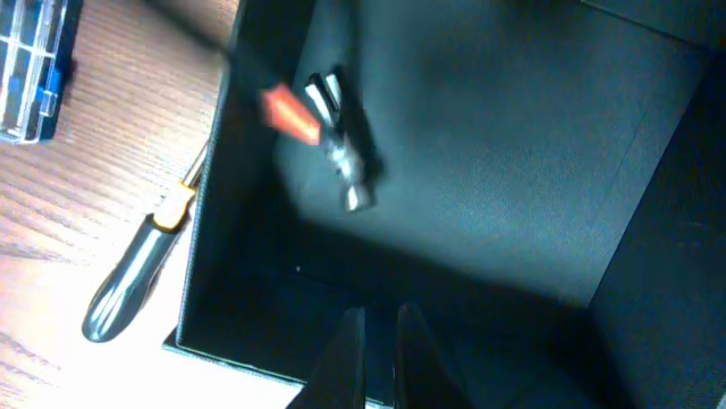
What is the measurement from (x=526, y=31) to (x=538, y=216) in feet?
0.307

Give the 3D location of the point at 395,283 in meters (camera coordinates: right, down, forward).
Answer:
(0.020, 0.045, 0.204)

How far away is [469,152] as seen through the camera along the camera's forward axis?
19.0 cm

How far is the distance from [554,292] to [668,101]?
114mm

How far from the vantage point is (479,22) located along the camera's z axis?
0.176 m

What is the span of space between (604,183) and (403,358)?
176mm

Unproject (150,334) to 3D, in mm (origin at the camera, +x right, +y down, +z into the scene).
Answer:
(-121, 76, 211)

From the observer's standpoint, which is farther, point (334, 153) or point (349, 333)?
point (334, 153)

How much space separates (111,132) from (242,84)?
0.117 meters

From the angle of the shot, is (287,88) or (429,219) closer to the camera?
(287,88)

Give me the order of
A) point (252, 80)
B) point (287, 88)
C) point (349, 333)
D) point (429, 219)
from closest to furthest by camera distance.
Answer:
point (349, 333)
point (252, 80)
point (287, 88)
point (429, 219)

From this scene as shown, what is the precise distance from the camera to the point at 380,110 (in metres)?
0.185

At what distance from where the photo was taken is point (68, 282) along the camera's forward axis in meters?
0.204

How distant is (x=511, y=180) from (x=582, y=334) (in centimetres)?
9.9

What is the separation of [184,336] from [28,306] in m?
0.152

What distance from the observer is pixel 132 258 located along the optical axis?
186mm

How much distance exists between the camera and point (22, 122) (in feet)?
0.587

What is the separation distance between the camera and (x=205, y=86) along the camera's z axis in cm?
18.4

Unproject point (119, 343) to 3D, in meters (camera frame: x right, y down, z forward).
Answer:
(-0.140, 0.082, 0.212)

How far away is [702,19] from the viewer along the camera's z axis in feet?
0.577

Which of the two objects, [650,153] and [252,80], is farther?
[650,153]

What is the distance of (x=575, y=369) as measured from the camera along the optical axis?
0.199 metres

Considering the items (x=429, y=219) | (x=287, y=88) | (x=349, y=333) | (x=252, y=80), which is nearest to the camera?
(x=349, y=333)
